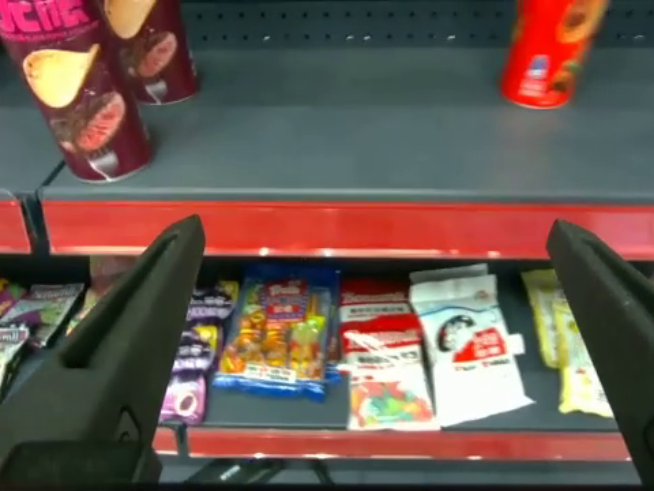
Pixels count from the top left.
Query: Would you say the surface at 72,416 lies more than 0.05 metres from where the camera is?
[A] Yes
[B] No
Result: [A] Yes
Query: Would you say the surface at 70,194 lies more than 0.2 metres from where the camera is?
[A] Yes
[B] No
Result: [A] Yes
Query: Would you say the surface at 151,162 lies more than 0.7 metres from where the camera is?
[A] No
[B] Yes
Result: [A] No
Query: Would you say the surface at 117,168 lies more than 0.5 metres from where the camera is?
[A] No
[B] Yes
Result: [A] No
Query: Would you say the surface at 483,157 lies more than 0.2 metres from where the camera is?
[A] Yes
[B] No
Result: [A] Yes
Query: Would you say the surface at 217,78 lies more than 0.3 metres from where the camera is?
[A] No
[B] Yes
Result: [B] Yes
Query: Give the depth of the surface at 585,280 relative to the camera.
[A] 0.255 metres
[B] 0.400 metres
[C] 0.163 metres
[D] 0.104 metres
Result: [D] 0.104 metres
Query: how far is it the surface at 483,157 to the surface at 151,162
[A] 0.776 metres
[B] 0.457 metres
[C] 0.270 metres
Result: [C] 0.270 metres
